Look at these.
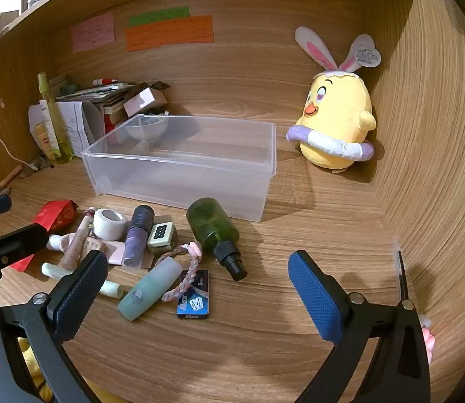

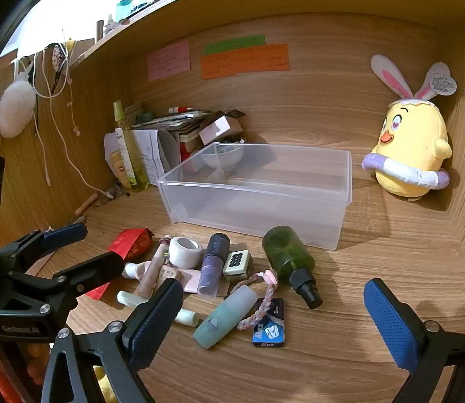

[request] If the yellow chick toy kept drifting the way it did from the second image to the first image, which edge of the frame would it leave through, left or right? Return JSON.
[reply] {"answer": "left"}
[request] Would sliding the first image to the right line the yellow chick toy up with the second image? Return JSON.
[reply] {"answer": "yes"}
